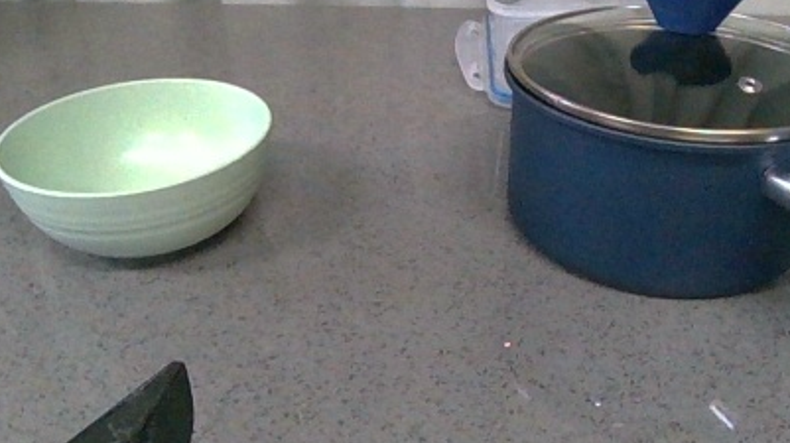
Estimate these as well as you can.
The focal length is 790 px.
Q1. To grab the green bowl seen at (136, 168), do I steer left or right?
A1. Left

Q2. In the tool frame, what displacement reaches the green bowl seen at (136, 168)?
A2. Left: 18.1 cm, then down: 13.8 cm, then forward: 32.8 cm

